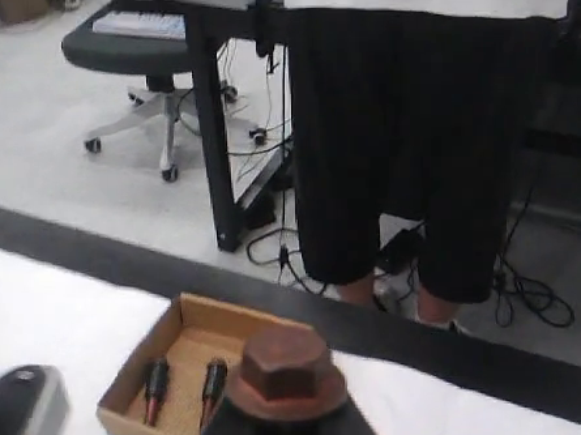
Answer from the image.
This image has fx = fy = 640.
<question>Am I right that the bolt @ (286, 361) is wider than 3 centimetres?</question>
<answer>No</answer>
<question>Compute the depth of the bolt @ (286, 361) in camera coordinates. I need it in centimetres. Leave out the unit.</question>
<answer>9.9</answer>
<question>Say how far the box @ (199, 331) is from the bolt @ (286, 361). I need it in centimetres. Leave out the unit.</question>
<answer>59.6</answer>
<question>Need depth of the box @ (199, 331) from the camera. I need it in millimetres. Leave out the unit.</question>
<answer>684</answer>
